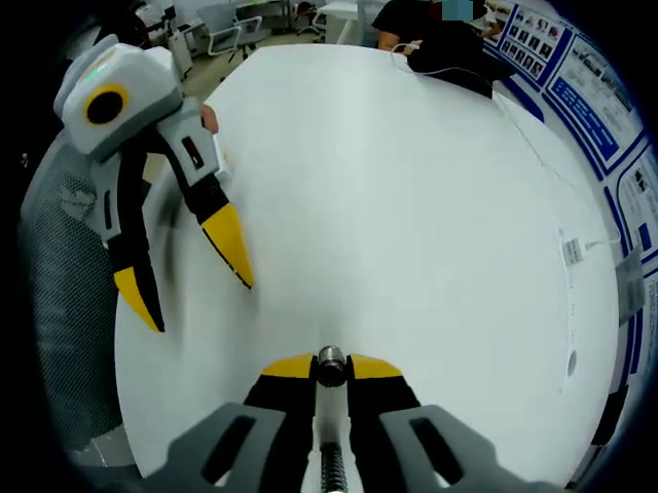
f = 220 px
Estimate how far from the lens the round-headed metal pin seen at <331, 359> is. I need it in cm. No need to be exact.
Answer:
About 11 cm
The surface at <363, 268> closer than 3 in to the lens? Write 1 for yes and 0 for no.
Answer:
0
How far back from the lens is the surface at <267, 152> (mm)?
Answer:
About 199 mm
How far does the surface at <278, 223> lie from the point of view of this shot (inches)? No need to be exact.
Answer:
About 7 in
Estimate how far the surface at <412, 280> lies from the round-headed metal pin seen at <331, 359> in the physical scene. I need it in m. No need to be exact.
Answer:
About 0.09 m
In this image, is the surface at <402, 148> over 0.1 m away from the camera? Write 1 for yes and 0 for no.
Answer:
1
